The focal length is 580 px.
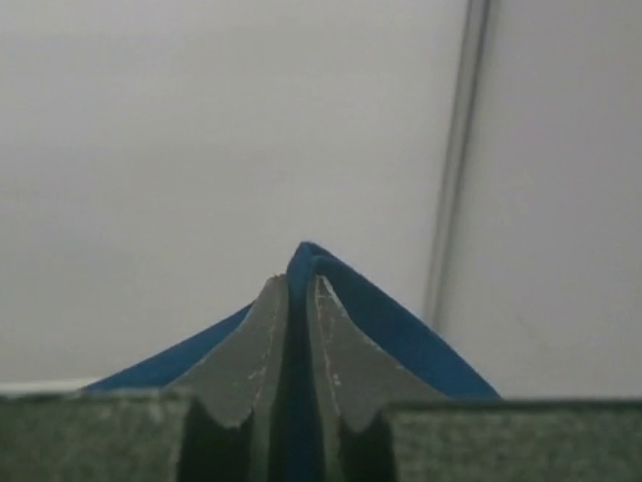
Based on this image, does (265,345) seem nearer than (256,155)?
Yes

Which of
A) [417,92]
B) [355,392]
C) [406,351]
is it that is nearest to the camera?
[355,392]

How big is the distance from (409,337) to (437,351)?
0.01 metres

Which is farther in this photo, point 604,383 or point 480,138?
point 480,138

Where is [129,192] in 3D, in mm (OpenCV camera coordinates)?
(-261, -66, 778)

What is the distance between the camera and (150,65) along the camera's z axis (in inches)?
27.24

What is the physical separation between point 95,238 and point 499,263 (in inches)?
21.64

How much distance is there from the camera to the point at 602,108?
0.54m

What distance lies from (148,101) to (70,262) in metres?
0.28

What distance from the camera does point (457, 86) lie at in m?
0.77

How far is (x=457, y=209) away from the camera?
2.803ft

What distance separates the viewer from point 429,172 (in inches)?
32.92

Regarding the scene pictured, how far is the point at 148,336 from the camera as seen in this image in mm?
921

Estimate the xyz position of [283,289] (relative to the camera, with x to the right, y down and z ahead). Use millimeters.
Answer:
(-9, 11, 135)

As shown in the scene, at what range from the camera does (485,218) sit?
76.7 centimetres

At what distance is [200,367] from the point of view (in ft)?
0.29

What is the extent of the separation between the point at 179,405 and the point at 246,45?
2.336 ft

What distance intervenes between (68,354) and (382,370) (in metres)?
0.94

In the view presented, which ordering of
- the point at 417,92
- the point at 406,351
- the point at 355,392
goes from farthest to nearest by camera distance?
the point at 417,92 → the point at 406,351 → the point at 355,392

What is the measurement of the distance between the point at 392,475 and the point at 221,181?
773 millimetres

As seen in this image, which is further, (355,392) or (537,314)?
(537,314)

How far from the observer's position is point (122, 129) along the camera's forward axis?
728 millimetres

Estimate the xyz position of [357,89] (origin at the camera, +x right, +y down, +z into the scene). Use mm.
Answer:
(47, -199, 754)
